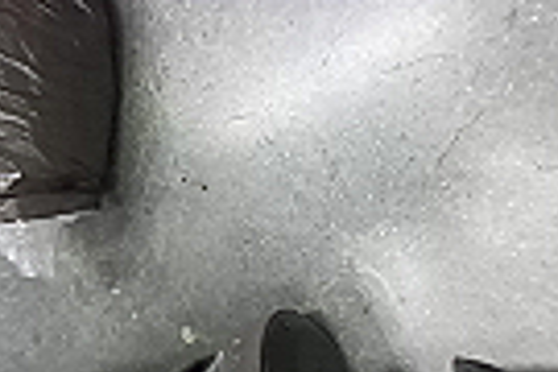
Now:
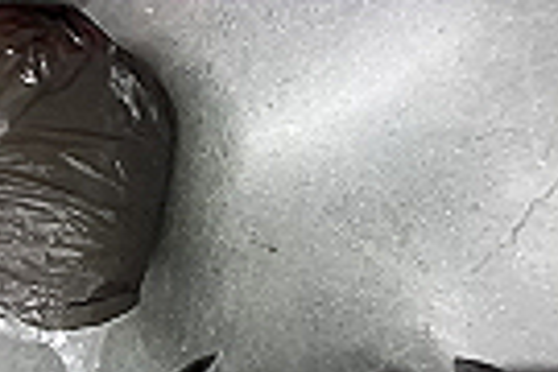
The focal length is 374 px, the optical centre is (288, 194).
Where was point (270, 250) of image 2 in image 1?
[202, 188]
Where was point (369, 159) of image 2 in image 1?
[302, 89]
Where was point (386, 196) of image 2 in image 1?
[317, 128]
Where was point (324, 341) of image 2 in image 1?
[253, 279]
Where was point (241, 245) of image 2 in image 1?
[175, 184]
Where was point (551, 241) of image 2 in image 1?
[473, 170]
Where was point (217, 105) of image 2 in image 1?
[150, 35]
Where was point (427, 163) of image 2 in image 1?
[358, 92]
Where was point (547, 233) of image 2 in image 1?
[470, 162]
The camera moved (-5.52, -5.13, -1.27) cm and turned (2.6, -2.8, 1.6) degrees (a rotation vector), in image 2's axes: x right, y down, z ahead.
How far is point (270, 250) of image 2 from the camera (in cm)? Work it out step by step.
In image 1: (202, 188)
Lens distortion: small
Without the rotation = (202, 188) rotated by (-2.6, 2.8, -1.6) degrees = (221, 207)
Shift in x = 221 − 270 = -49 px
Pixels from centre = 221 − 288 = -67 px
Depth = (focal length × move right − pixels from centre × move ahead) ÷ shift = (374 × (-5.52) − (-67) × (-1.27)) ÷ (-49) = (-2064.48 − 85.09) ÷ (-49) = -2149.57 ÷ (-49) = 43.9 cm
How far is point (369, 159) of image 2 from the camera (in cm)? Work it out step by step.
In image 1: (302, 89)
Lens distortion: small
Without the rotation = (302, 89) rotated by (-2.6, 2.8, -1.6) degrees = (317, 106)
Shift in y = 106 − 159 = -53 px
Pixels from centre = 106 − 194 = -88 px
Depth = (focal length × move down − pixels from centre × move ahead) ÷ shift = (374 × (-5.13) − (-88) × (-1.27)) ÷ (-53) = (-1918.62 − 111.76) ÷ (-53) = -2030.38 ÷ (-53) = 38.3 cm
